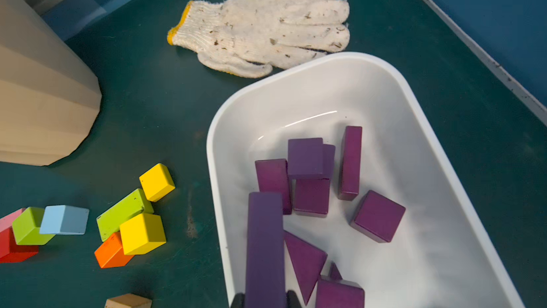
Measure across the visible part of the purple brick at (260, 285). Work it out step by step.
Actual size: about 1.5 cm
Endpoints: (245, 285), (284, 285)
Size in the image = 284 - 245 = 39 px
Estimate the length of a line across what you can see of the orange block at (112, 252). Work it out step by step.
Actual size: about 3.0 cm
Endpoints: (98, 262), (123, 246)
Size in the image = sqrt((123 - 98)^2 + (262 - 246)^2) = 30 px
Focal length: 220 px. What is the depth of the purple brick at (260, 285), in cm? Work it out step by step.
Distance = focal length * actual size / size in the image = 220 * 1.5 / 39 = 8.5 cm
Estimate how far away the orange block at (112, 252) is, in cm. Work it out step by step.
Distance = focal length * actual size / size in the image = 220 * 3.0 / 30 = 22.0 cm
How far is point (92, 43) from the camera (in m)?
0.372
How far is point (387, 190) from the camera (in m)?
0.206
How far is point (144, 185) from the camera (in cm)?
25.6
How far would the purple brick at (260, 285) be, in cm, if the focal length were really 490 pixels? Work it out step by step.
Distance = focal length * actual size / size in the image = 490 * 1.5 / 39 = 18.8 cm
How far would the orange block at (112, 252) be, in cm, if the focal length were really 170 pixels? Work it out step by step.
Distance = focal length * actual size / size in the image = 170 * 3.0 / 30 = 17.0 cm
